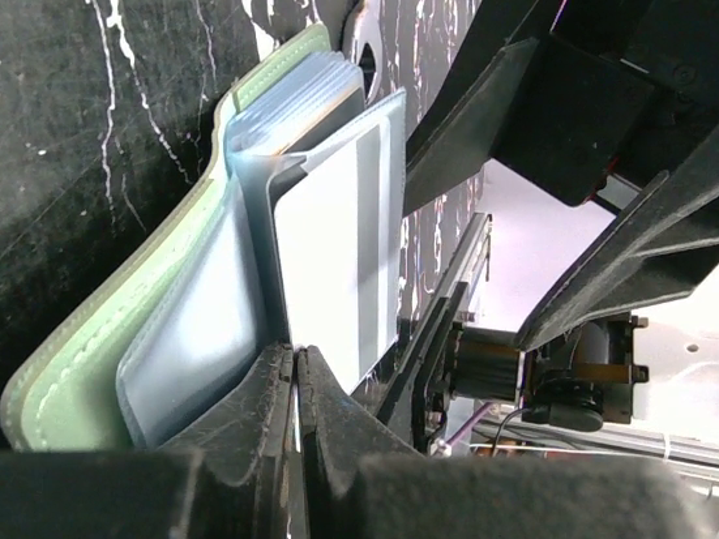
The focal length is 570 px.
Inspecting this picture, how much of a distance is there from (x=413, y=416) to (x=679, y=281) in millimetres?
271

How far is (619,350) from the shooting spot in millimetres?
438

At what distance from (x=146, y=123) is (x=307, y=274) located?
1.95 inches

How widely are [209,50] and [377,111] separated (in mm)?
44

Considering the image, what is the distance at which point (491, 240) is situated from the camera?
76.3 cm

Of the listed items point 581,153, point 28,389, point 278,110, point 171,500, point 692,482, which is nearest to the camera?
point 171,500

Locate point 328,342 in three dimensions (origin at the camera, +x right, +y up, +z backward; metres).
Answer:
(-0.009, -0.020, -0.154)

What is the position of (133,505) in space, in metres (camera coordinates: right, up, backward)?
(-0.013, -0.013, -0.030)

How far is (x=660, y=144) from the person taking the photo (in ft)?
0.604

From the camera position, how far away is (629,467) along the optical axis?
0.114 ft

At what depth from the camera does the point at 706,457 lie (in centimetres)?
74.7

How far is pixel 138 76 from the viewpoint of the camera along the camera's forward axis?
0.363 feet

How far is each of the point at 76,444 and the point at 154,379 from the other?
0.057 feet

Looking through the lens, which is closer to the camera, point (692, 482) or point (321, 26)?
point (321, 26)

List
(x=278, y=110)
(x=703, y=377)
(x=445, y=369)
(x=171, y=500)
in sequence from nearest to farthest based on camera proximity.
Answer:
(x=171, y=500) < (x=278, y=110) < (x=703, y=377) < (x=445, y=369)

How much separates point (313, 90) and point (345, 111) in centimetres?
1.2

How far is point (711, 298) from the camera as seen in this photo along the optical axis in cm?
69.7

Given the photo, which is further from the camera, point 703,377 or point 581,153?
point 703,377

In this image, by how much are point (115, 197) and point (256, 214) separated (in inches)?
1.16

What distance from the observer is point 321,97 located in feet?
0.483

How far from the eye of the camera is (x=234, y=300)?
0.387 feet

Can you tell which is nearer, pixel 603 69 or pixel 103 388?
pixel 103 388

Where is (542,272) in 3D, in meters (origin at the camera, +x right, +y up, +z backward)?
(0.234, -0.004, -0.759)
